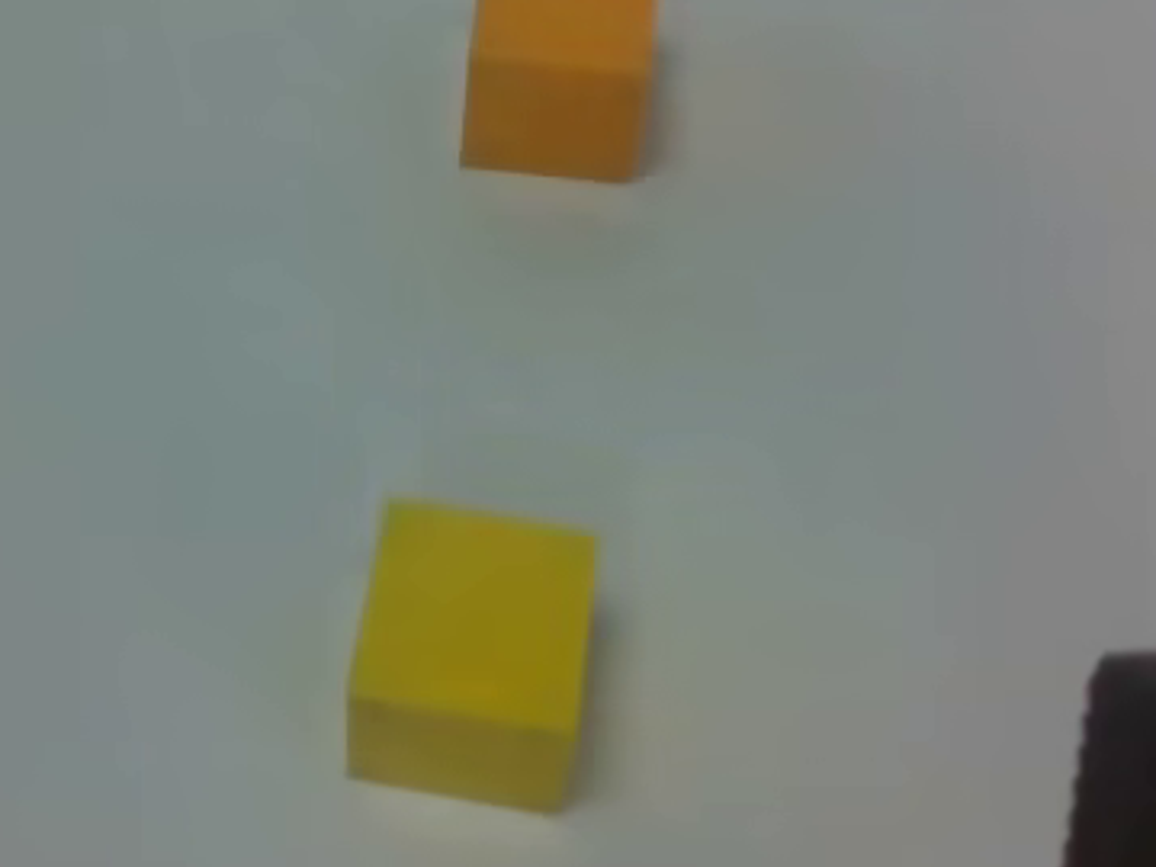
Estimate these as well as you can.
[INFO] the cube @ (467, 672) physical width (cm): 4.0
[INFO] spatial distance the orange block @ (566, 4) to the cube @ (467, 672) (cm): 17.0
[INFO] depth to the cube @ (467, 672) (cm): 34.5
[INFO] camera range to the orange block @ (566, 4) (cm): 44.7
